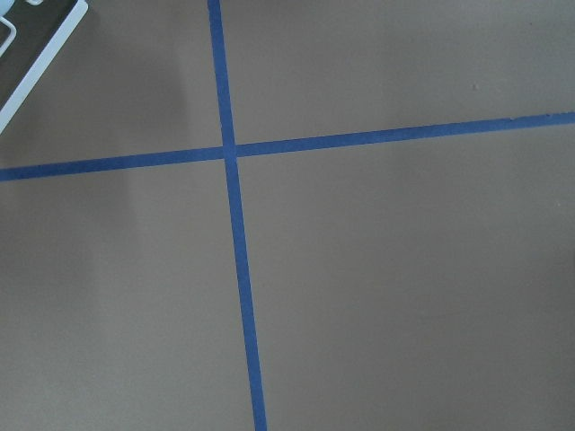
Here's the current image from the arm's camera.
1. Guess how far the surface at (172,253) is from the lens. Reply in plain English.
Approximately 33.8 centimetres.
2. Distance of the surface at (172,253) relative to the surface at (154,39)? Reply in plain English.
Estimated: 17.3 centimetres.
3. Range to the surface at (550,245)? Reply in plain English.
Somewhere near 35.0 centimetres.
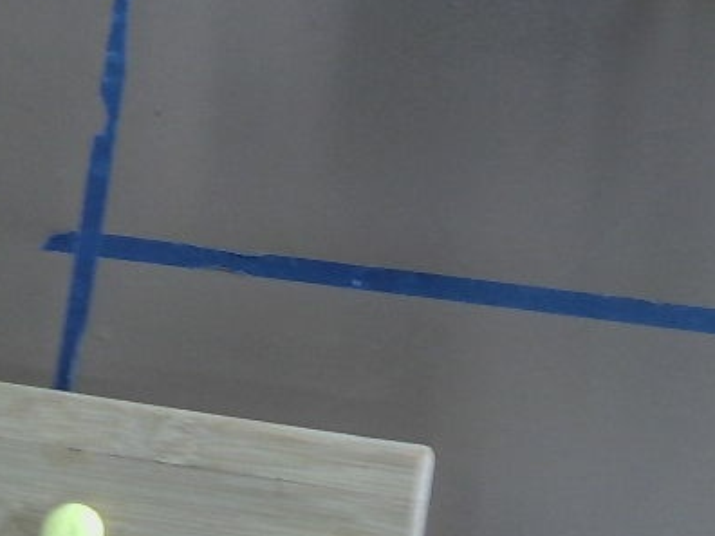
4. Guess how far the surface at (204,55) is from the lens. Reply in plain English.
Approximately 34.6 centimetres.
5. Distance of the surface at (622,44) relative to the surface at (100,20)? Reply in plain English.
Estimated: 21.4 centimetres.
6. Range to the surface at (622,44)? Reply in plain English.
Somewhere near 32.7 centimetres.
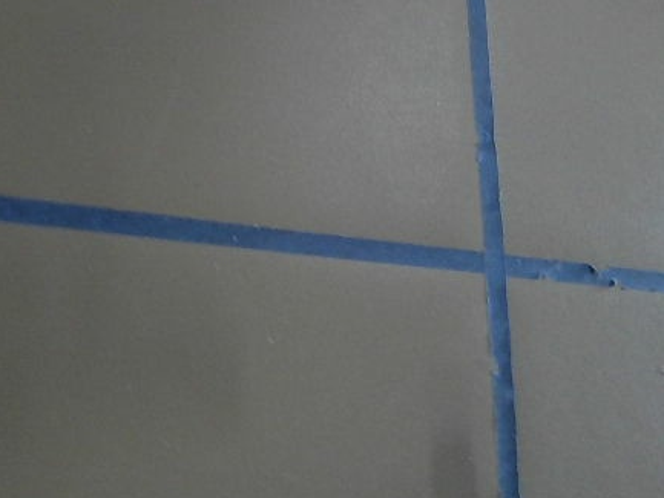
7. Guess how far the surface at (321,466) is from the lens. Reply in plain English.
Approximately 26.9 centimetres.
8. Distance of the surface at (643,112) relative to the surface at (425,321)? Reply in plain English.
Estimated: 16.9 centimetres.
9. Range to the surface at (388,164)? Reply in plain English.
Somewhere near 31.6 centimetres.
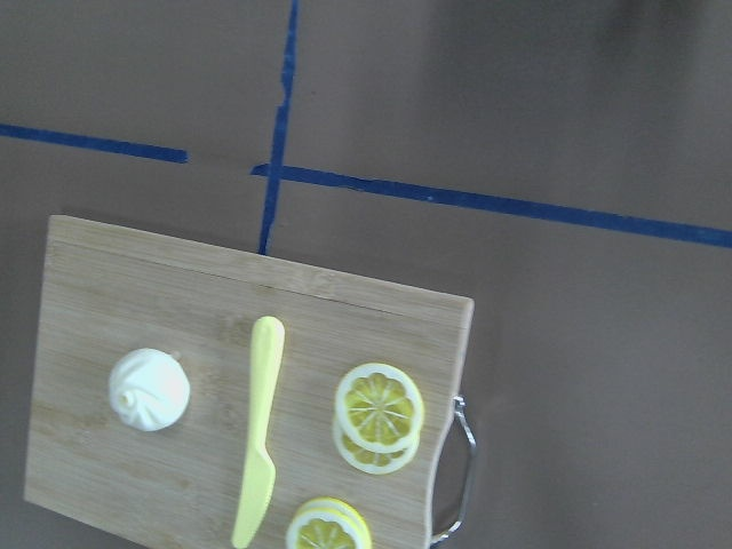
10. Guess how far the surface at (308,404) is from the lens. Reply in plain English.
Approximately 36.4 centimetres.
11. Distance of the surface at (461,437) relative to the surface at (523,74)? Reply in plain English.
Estimated: 23.6 centimetres.
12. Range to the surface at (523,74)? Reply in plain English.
Somewhere near 33.0 centimetres.
